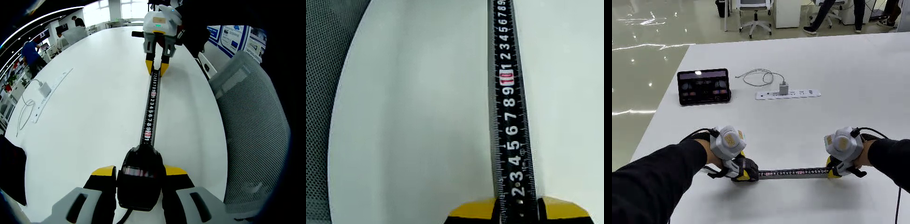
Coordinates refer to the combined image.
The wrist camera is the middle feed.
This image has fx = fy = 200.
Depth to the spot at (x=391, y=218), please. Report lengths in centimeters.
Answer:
14.6
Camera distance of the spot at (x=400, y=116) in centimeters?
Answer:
17.1
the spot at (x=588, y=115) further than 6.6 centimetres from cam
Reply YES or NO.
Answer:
YES
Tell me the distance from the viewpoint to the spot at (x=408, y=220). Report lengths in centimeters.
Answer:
14.1
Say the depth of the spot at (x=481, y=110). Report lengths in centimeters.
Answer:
15.1
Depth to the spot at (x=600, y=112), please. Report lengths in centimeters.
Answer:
12.1
